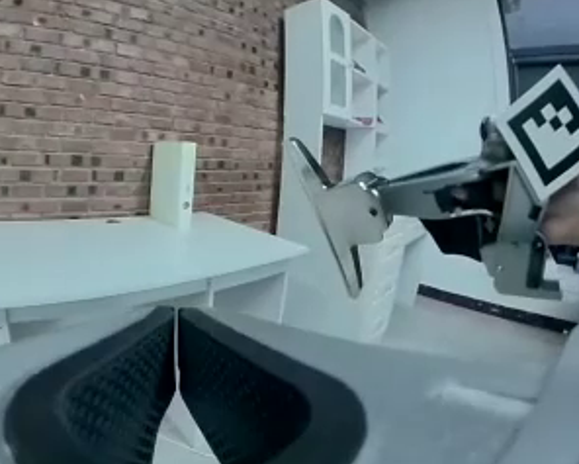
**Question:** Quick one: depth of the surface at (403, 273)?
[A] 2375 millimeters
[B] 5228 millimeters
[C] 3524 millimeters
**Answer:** A

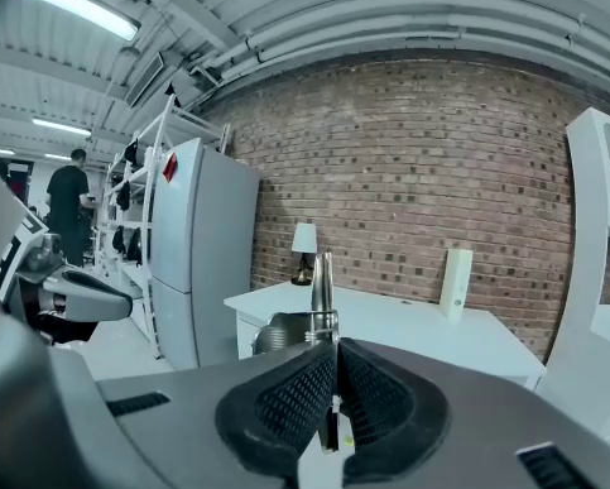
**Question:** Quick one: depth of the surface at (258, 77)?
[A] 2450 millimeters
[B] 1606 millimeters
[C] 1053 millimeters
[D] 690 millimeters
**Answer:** B

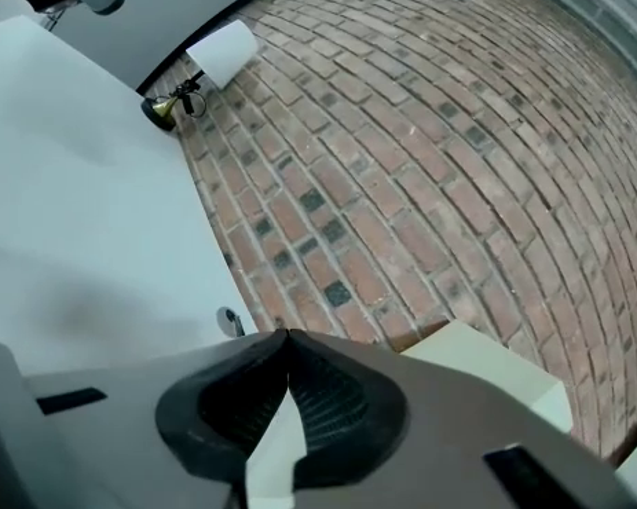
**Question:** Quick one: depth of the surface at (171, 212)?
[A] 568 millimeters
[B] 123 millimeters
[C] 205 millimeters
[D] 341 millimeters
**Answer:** D

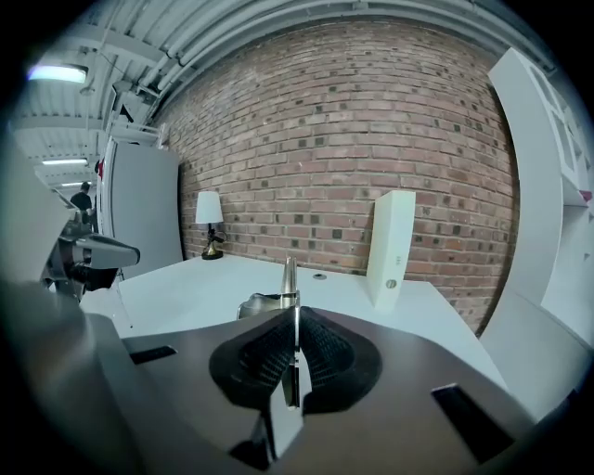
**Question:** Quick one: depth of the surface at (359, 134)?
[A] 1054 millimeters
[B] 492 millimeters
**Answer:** B

